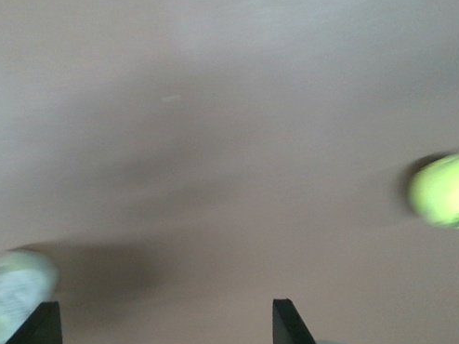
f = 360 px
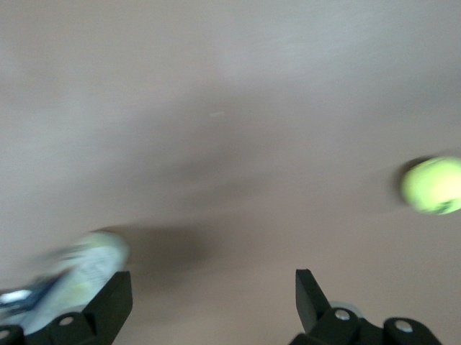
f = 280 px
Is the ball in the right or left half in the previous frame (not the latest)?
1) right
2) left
1
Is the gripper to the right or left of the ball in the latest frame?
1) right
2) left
2
